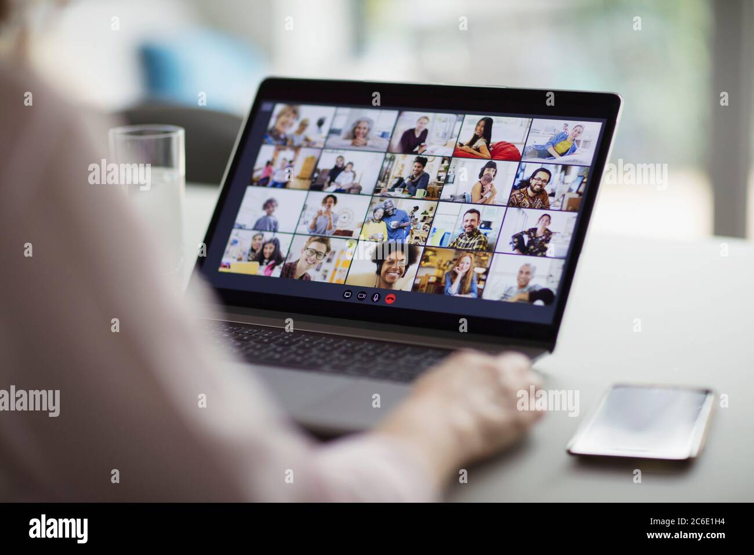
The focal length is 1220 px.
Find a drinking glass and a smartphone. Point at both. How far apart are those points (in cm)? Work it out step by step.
Drinking glass: at (155, 183), depth ≈ 109.8 cm
Smartphone: at (647, 424), depth ≈ 83.1 cm
Difference across the image ≈ 42.5 cm
Depth difference = 109.8 − 83.1 = 26.7 cm
Distance = √(difference across the image² + depth difference²) = √(42.5² + 26.7²) = 50.2 cm
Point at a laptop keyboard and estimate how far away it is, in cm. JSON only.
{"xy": [323, 352], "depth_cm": 94.5}
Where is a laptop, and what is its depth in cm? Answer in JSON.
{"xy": [406, 247], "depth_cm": 101.9}
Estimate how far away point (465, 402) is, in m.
0.808
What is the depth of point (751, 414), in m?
0.868
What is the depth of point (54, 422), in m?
0.675
